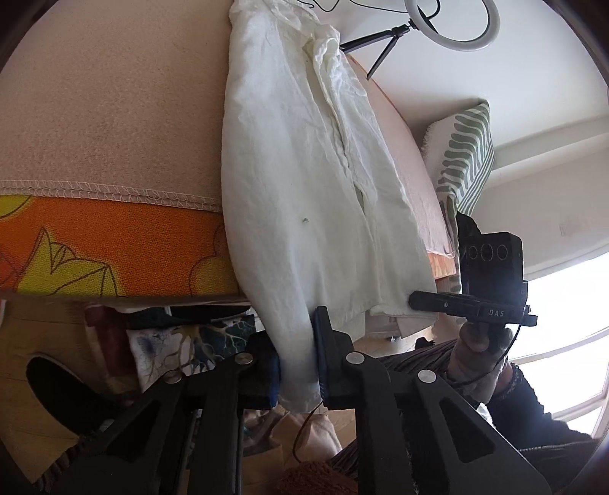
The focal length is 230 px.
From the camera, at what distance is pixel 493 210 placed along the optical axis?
1192 millimetres

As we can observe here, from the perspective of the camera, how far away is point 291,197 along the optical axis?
12.4 cm

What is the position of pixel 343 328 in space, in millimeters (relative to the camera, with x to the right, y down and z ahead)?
(26, 47, 139)

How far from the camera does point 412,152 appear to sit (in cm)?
56.0

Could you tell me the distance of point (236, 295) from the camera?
101 mm

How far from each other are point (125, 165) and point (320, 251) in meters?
0.110

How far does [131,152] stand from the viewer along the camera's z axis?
73 mm

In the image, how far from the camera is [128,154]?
0.072m

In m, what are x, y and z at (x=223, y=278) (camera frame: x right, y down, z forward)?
(-0.034, 0.012, 0.097)

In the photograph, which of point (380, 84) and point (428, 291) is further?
point (380, 84)

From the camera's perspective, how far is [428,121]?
0.802m

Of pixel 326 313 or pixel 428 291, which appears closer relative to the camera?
pixel 326 313

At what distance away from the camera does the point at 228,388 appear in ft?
0.202

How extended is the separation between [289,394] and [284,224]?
0.253 ft

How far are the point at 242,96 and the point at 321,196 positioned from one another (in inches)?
3.07

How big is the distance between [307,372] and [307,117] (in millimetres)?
166

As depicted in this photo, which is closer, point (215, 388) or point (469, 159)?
point (215, 388)

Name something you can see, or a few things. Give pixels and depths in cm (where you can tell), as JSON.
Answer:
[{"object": "green-and-white striped cushion", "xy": [461, 152], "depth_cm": 71.4}, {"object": "small black tripod", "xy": [399, 30]}, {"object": "white wall", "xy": [513, 76]}, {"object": "ring light", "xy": [452, 23]}, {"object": "window", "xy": [563, 327]}]
